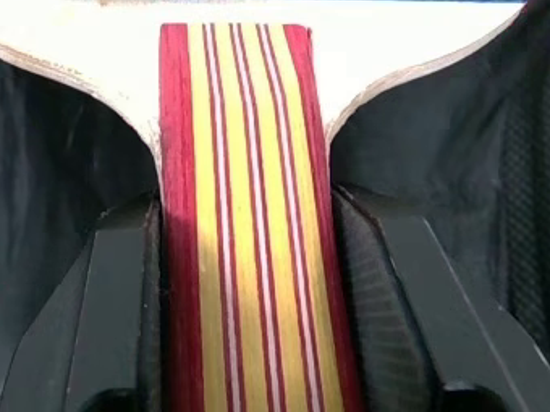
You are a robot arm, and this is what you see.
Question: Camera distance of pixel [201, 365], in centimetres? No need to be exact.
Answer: 8 cm

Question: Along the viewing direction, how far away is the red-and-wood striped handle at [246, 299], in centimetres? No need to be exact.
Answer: 8 cm

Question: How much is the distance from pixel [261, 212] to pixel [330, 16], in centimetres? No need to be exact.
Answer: 4 cm

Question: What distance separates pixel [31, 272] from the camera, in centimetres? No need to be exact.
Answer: 11 cm

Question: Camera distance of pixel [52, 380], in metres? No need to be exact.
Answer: 0.06 m

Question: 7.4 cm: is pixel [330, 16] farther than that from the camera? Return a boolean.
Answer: True

